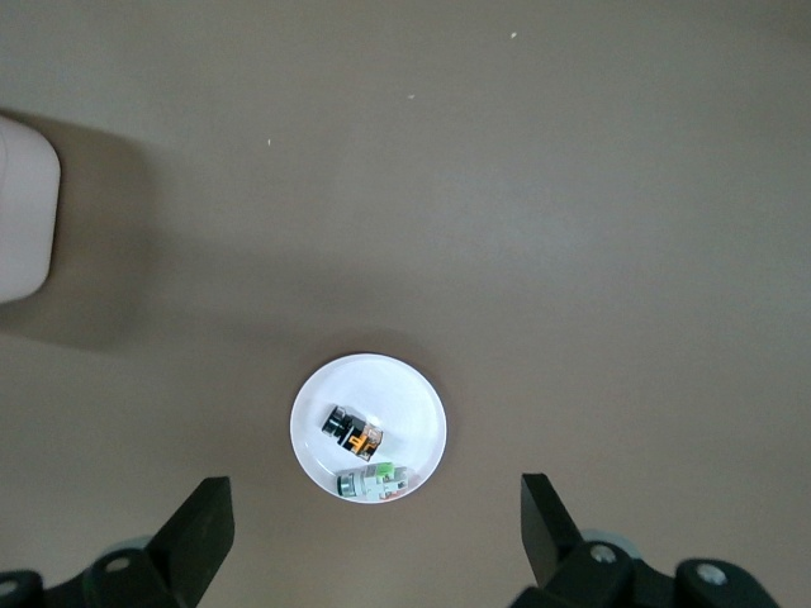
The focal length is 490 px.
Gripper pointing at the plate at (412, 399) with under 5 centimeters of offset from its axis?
no

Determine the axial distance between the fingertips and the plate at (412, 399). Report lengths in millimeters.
approx. 408 millimeters

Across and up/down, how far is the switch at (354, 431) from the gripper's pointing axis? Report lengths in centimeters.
left: 4.7 centimeters, down: 12.7 centimeters

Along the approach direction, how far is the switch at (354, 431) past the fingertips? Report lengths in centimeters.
approx. 38.1 centimeters

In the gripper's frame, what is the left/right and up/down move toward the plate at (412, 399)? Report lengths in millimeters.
right: 19 millimeters, down: 99 millimeters

